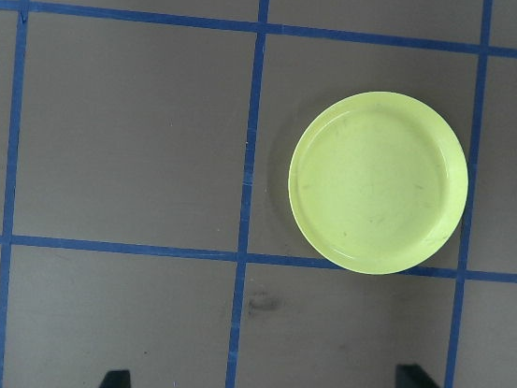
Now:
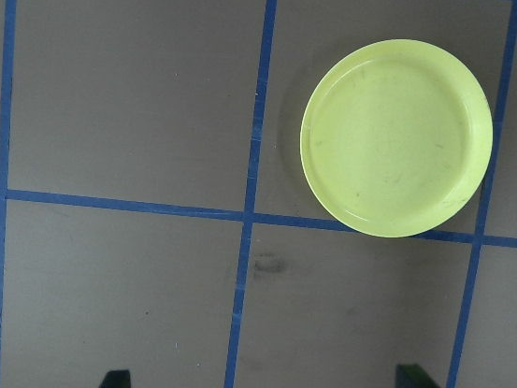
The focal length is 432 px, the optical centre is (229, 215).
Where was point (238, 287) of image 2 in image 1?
[234, 325]
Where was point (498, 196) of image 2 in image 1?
[477, 233]
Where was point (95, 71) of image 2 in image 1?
[97, 124]
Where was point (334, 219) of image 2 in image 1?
[323, 258]
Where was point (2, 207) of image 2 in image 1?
[6, 252]
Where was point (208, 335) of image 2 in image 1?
[205, 373]
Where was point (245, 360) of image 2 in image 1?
out of view
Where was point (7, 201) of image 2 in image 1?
[12, 246]
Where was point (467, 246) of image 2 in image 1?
[452, 281]
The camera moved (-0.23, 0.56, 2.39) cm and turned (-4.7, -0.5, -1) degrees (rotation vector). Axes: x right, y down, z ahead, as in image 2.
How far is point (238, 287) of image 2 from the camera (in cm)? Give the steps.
Match in image 1: (234, 325)
Lens distortion: small
Without the rotation = (234, 325) rotated by (4.7, 0.5, 1) degrees = (236, 288)
Disparity in x = 236 − 238 = -2 px, too small to triangulate
Depth ≈ 44.4 cm
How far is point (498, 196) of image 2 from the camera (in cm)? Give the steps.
Match in image 1: (477, 233)
Lens distortion: small
Without the rotation = (477, 233) rotated by (4.7, 0.5, 1) degrees = (482, 202)
Disparity in x = 482 − 498 = -16 px
Pixels from centre = 482 − 229 = 253 px
Depth = (focal length × move right − pixels from centre × move ahead) / disparity = (432 × (-0.23) − 253 × 2.39) / (-16) = (-99.36 − 604.67) / (-16) = -704.03 / (-16) = 44.0 cm
